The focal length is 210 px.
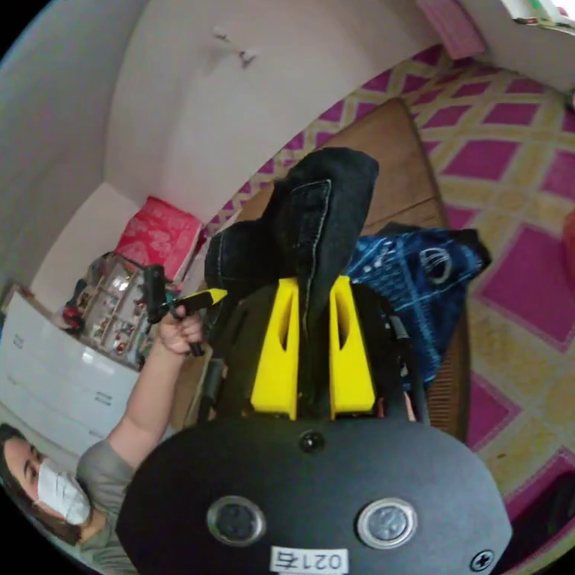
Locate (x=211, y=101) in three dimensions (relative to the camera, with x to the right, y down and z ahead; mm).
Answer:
(-863, -1897, 1626)

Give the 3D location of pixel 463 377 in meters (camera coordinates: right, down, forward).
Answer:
(0.342, 0.187, 0.308)

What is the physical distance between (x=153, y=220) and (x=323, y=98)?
10.286ft

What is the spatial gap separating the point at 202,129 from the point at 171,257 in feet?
6.705

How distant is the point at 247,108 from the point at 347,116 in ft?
3.260

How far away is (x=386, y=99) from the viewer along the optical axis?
1208mm

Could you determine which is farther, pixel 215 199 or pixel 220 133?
pixel 215 199

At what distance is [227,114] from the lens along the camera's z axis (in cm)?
174.5

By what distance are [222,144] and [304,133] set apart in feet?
3.307

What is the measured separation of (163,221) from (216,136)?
6.019 ft

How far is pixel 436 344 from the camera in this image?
340 millimetres

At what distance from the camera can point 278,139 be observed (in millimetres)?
1905

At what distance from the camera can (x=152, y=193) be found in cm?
307.8

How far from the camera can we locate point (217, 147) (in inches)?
84.67

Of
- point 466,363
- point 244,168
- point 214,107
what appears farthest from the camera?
point 244,168

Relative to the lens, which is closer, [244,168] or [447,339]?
[447,339]

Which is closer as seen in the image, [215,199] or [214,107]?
[214,107]

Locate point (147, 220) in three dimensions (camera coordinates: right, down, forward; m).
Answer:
(-2.387, -1.083, 3.083)

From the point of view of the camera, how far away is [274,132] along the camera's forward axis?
1.838m

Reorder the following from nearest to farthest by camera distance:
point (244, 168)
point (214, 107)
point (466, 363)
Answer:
point (466, 363) → point (214, 107) → point (244, 168)

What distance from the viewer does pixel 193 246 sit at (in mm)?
3420

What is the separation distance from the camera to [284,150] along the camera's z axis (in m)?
1.984

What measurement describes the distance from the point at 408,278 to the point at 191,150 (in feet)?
9.579
